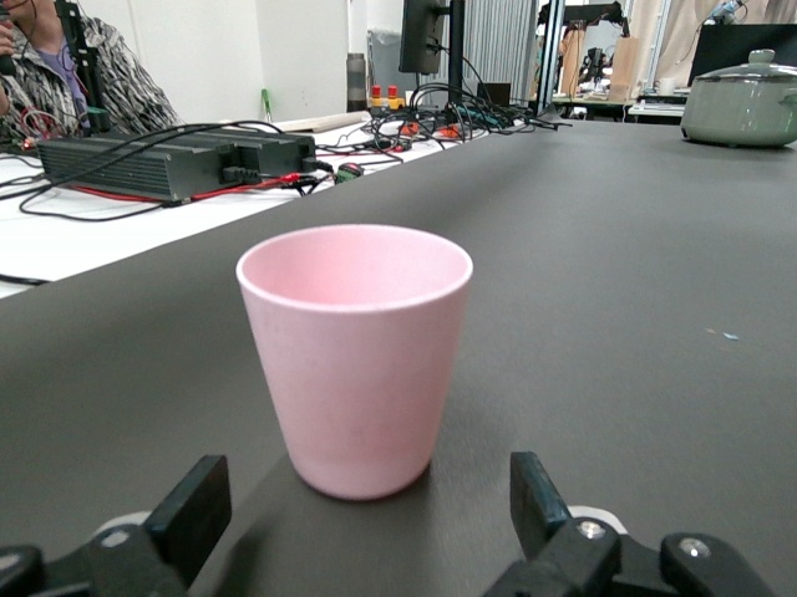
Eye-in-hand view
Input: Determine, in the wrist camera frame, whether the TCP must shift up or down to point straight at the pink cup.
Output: Up.
